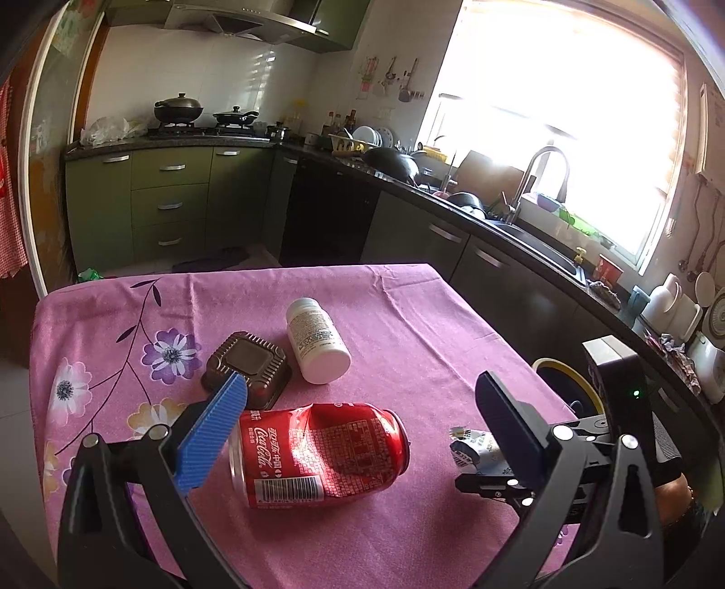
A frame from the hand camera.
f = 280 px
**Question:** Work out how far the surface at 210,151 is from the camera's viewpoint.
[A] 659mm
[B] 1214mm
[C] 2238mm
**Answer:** [B]

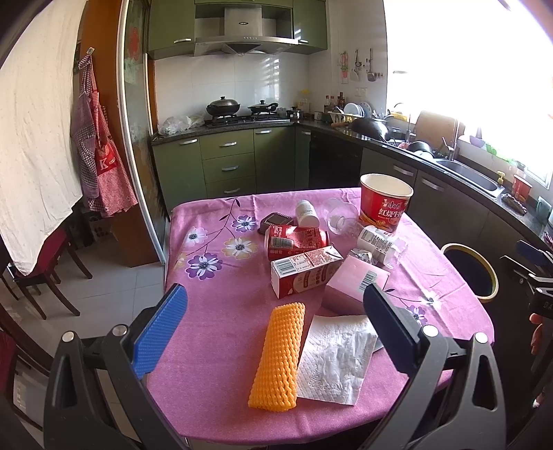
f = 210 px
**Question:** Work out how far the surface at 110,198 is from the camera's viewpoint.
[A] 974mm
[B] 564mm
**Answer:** [A]

